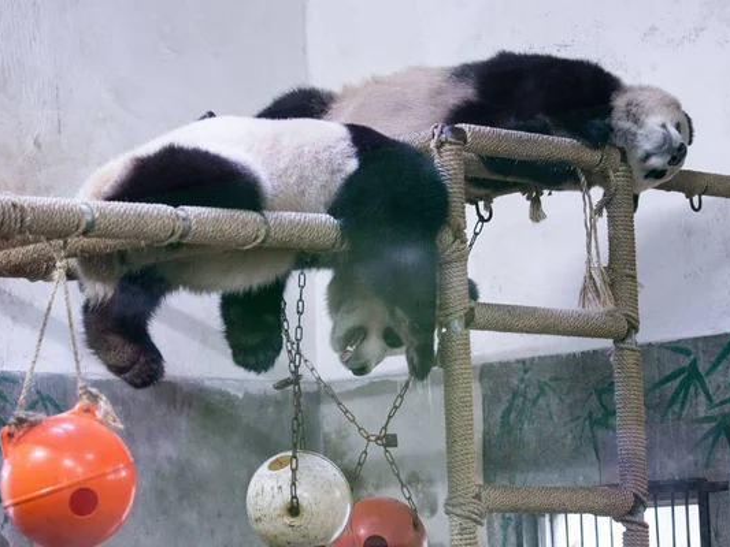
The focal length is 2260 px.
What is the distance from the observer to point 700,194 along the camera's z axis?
614cm

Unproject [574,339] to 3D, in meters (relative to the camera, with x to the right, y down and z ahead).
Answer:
(0.66, 0.21, 7.17)

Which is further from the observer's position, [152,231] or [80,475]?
[152,231]

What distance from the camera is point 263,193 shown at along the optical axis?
5.11 m

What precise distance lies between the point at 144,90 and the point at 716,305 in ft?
7.29

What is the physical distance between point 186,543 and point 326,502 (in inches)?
111

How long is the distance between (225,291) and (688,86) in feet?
6.15

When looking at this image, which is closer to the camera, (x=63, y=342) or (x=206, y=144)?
(x=206, y=144)

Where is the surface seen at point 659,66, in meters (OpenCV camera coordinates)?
(0.92, -0.65, 7.05)

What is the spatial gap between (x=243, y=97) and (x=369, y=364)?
2.63m

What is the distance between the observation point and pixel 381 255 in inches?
198

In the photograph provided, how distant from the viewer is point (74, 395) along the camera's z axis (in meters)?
6.93

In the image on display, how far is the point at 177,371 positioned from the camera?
25.2 ft

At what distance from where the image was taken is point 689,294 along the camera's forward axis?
6678mm

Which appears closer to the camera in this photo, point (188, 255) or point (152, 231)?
point (152, 231)

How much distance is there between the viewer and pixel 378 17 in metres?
8.61

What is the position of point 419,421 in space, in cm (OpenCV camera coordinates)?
(19, 53, 806)

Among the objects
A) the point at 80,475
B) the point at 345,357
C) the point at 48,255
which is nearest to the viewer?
the point at 80,475

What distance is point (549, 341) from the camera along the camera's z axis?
288 inches

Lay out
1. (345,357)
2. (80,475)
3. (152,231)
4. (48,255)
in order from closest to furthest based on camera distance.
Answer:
(80,475)
(152,231)
(48,255)
(345,357)

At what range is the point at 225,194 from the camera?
4.86 m

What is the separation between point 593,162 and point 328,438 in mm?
3191

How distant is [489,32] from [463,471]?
3.38 meters
